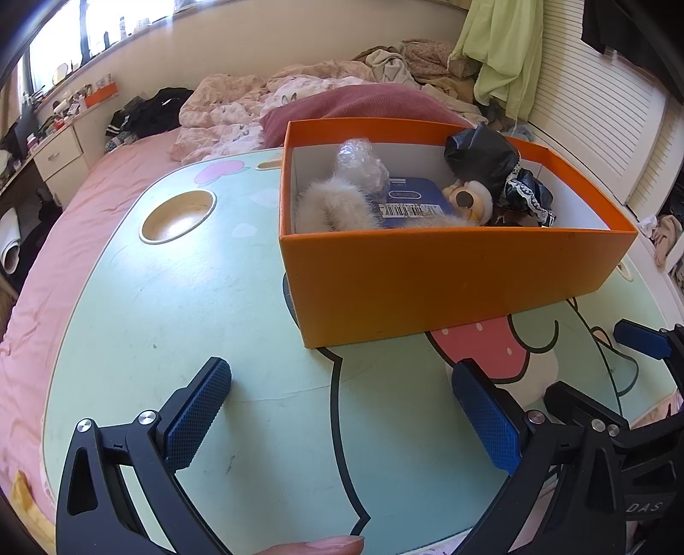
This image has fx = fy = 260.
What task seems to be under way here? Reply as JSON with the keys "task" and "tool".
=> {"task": "handling small items in a box or moving the box", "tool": "two-jawed gripper"}
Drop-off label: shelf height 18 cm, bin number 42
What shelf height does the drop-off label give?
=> 18 cm
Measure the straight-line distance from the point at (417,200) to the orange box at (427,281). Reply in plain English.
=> About 94mm.
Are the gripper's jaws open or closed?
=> Open
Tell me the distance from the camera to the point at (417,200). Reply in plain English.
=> The camera is 171mm from the point at (417,200).
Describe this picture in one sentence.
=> A two-jawed gripper is held over a pale green lap table on a bed, where an open orange box holds a mix of small items, with rumpled bedding and a white louvred door behind.
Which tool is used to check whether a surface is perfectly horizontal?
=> A spirit level
